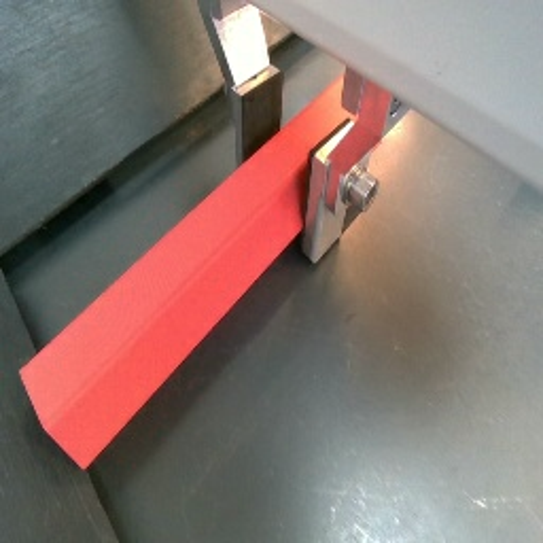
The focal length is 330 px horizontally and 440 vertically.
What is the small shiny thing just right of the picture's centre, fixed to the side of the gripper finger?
It looks like a metal bolt or screw head.
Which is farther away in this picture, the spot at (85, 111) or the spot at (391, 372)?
spot at (85, 111)
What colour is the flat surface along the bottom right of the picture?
Grey
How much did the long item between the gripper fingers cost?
The photo can't tell me what it cost.
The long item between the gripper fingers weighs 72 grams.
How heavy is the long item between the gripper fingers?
72 grams
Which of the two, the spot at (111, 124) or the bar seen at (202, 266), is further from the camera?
spot at (111, 124)
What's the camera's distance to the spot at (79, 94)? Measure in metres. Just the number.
0.148
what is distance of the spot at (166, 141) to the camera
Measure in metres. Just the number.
0.174
